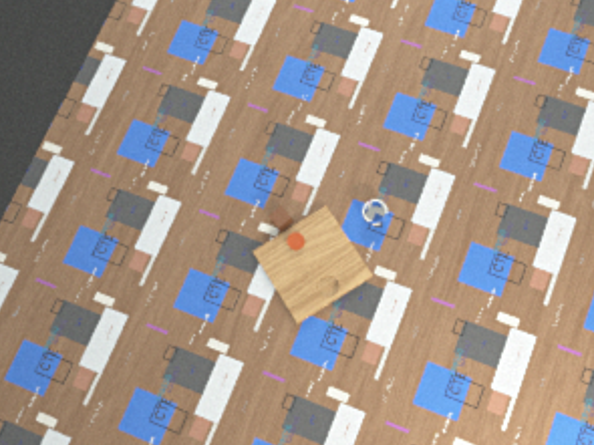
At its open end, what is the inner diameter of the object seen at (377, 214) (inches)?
around 1.3 inches
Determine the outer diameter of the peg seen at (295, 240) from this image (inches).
around 1.1 inches
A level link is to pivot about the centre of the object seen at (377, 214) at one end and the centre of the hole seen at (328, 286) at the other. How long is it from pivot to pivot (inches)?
around 5.5 inches
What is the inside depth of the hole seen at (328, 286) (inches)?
around 0.3 inches
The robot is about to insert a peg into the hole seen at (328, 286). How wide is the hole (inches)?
around 1.4 inches
